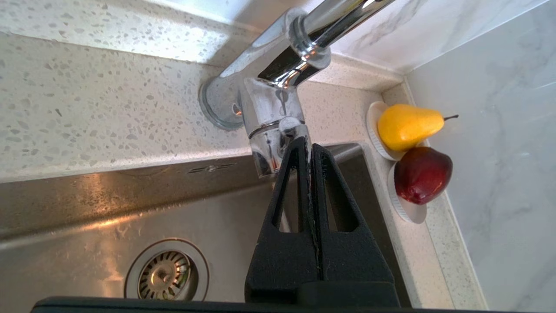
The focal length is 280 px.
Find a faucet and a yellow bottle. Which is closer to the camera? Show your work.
Faucet: pixel (248, 97), depth ≈ 20.7 cm
Yellow bottle: pixel (410, 123), depth ≈ 41.6 cm
Depths: 20.7 < 41.6
Closer: faucet
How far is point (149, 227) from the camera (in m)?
0.37
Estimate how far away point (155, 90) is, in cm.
21.4
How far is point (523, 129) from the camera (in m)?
0.40
